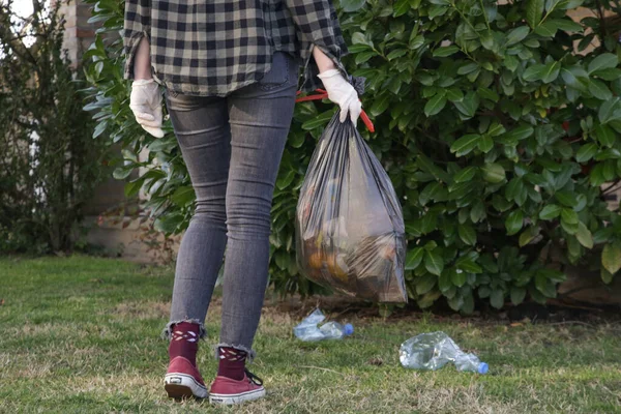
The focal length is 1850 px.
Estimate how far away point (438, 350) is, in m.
7.305
